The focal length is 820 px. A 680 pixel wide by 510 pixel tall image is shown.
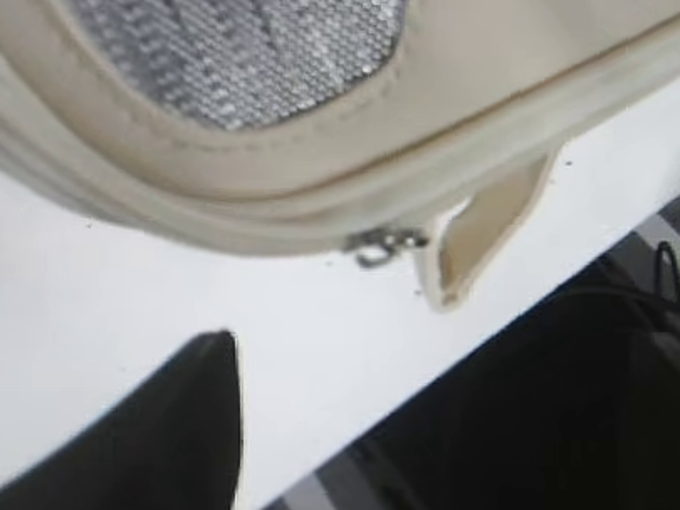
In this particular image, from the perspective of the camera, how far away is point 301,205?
0.414 feet

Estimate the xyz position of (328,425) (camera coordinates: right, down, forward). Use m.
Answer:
(-0.004, 0.057, 0.289)

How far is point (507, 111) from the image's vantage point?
0.398ft

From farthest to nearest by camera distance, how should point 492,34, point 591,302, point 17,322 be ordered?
point 591,302, point 17,322, point 492,34

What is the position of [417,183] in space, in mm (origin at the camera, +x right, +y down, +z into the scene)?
(12, -11, 126)

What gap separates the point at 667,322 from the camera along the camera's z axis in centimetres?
57.2

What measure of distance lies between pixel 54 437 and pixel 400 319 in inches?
4.44

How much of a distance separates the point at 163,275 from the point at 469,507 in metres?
0.397

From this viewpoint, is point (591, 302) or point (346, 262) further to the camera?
point (591, 302)

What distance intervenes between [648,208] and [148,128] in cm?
21.6

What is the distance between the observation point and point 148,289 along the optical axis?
0.263 metres

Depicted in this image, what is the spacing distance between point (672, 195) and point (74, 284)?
7.97 inches

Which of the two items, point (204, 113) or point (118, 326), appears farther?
point (118, 326)

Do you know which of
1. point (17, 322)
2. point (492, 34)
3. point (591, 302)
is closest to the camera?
point (492, 34)

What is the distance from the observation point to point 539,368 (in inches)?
21.86

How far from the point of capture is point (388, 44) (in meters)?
0.119

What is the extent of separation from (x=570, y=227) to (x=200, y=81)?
0.630 feet

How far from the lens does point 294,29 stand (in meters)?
0.118

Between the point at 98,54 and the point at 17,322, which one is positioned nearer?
the point at 98,54

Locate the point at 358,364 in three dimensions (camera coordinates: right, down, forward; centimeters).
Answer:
(0.6, 3.7, 28.4)

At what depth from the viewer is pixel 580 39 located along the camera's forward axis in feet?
0.386

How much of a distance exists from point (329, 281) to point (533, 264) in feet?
0.235

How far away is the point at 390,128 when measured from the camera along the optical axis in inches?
4.82
